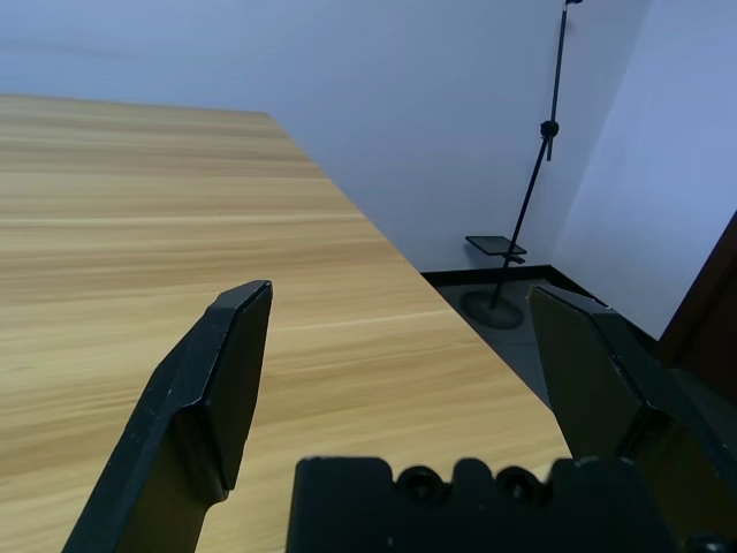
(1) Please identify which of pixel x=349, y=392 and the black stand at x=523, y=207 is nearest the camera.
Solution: Looks like pixel x=349, y=392.
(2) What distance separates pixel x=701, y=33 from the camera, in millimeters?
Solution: Roughly 1487mm.
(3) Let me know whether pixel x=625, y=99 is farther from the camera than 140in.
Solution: No.
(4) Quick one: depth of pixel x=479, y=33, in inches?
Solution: Depth: 56.3in.
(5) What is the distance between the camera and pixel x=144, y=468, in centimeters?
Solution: Depth: 6.6cm.
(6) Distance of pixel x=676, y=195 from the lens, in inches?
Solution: About 63.3in from the camera.
